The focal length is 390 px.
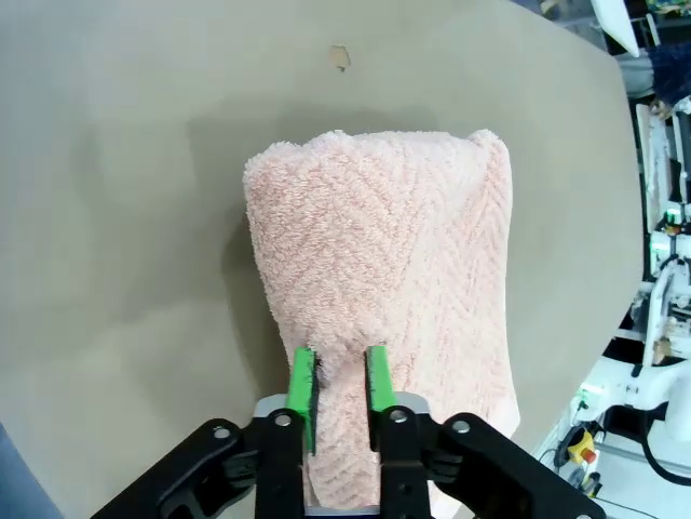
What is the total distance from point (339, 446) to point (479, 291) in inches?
4.38

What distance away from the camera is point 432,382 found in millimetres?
188

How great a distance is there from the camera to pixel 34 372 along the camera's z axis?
0.141m

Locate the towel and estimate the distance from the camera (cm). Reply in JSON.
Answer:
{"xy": [390, 249], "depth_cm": 15.7}

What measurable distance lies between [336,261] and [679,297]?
3.187 meters

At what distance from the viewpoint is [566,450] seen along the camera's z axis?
0.925 metres

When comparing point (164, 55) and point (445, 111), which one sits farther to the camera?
point (445, 111)

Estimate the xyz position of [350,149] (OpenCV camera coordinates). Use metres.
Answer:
(0.002, -0.044, 0.144)

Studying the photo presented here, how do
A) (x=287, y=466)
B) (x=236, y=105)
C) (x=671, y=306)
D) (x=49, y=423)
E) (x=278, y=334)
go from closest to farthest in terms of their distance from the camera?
(x=287, y=466), (x=49, y=423), (x=236, y=105), (x=278, y=334), (x=671, y=306)

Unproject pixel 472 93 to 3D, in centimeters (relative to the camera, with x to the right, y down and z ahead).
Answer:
(11.7, -15.6, 32.1)

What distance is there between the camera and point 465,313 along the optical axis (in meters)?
0.202

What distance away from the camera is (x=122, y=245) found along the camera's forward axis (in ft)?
0.550

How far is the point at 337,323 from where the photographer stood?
15.6 centimetres

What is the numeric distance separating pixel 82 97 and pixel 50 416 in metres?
0.157

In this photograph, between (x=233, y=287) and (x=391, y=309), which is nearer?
(x=391, y=309)

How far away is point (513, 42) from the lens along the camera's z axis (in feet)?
1.215

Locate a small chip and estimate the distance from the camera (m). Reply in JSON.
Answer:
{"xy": [341, 55], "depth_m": 0.234}

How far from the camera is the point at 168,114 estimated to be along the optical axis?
6.87 inches

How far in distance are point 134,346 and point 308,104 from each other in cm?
16.8
